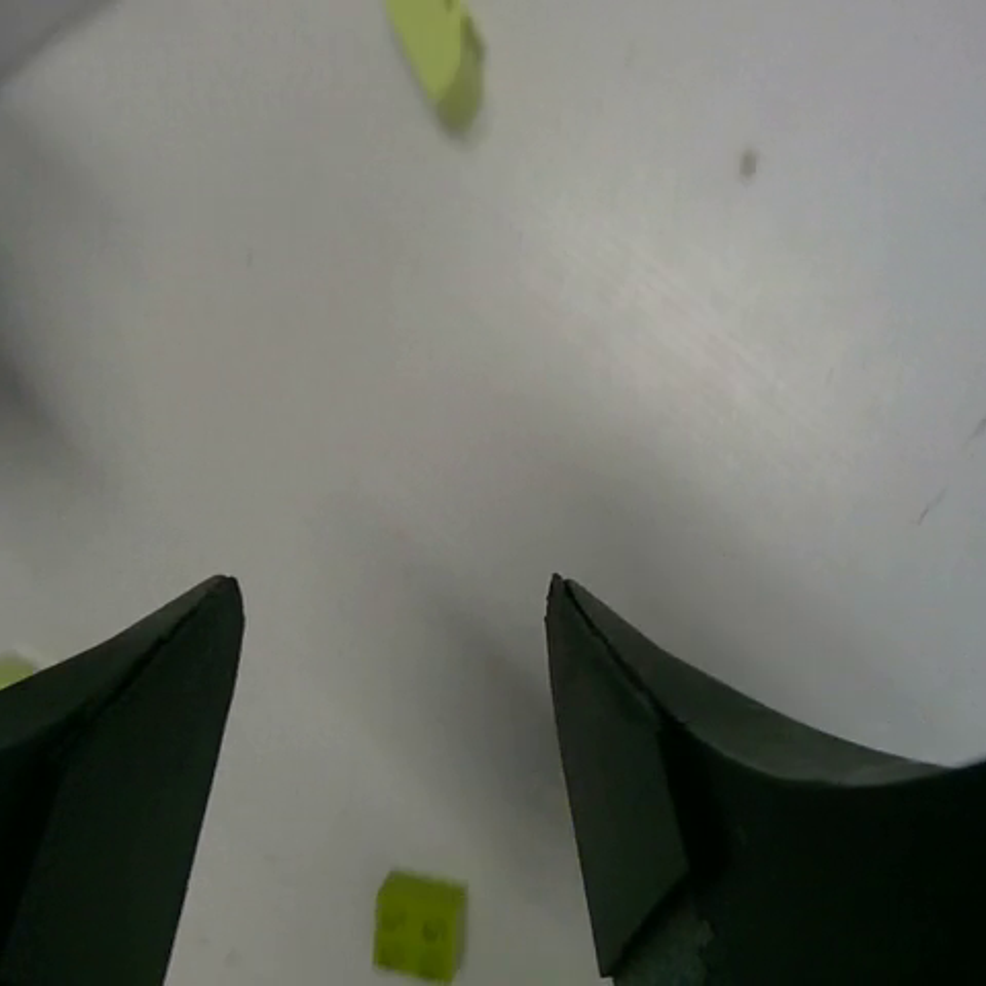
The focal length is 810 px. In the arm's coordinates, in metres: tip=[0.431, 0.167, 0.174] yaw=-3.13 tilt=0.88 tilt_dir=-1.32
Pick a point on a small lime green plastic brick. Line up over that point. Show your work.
Small lime green plastic brick: at (420, 908)
Spot straight below the gripper: (530, 535)
Gap right in the picture ≈ -0.039 m
Gap up in the picture ≈ -0.144 m
Picture right, in the arm's axes = (cos(yaw), sin(yaw)) = (cos(-3.13), sin(-3.13)) = (-1.000, -0.012)
Picture up, in the arm's axes = (-sin(yaw), cos(yaw)) = (0.012, -1.000)
Move = gap right · picture right + gap up · picture up = -0.039 · (-1.000, -0.012) + (-0.144) · (0.012, -1.000) = (0.037, 0.144) m
New position = tip + move = (0.431, 0.167) + (0.037, 0.144) = (0.468, 0.311) m
Distance to move = √(0.037² + 0.144²) = 0.149 m
Already lined up (within 0.02 m)? 0.149 ≥ 0.02, so no
